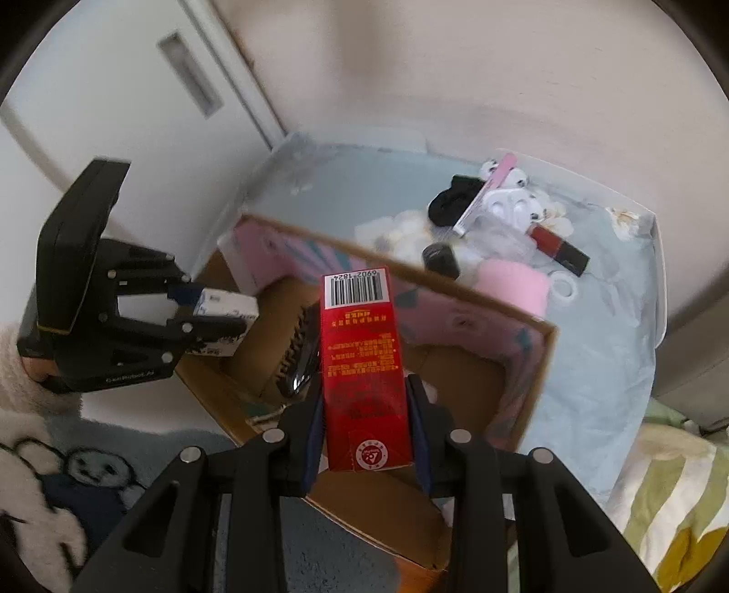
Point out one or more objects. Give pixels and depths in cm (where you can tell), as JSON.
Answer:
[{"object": "small dark jar", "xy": [440, 260], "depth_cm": 26.2}, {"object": "fuzzy white sleeve", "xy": [14, 379]}, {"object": "black sock", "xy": [451, 205], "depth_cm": 29.5}, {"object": "hairbrush", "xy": [301, 356], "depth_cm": 26.1}, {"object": "pink roll", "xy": [513, 288], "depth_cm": 22.4}, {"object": "pale blue sheet", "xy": [592, 365], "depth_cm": 19.7}]

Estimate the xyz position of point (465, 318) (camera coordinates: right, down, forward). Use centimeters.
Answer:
(7.0, 0.4, 18.3)

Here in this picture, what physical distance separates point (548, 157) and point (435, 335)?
28.2cm

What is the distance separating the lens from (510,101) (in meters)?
0.226

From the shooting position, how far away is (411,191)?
34.6 cm

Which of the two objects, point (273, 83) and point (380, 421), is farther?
point (273, 83)

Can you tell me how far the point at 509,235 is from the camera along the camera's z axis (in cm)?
25.0

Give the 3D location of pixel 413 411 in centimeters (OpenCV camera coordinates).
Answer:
(1.7, 3.5, 9.2)

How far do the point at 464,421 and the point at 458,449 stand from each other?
16.2 centimetres

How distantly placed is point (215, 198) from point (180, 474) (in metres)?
0.494

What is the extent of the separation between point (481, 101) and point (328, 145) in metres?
0.296

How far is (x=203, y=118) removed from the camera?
1.072 feet

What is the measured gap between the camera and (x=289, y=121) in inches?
17.36

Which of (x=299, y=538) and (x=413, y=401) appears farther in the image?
(x=299, y=538)

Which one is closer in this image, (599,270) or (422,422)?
(422,422)

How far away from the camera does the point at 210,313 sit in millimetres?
151

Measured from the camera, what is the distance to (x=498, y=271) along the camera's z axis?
23.5cm

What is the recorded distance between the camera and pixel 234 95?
34.7cm
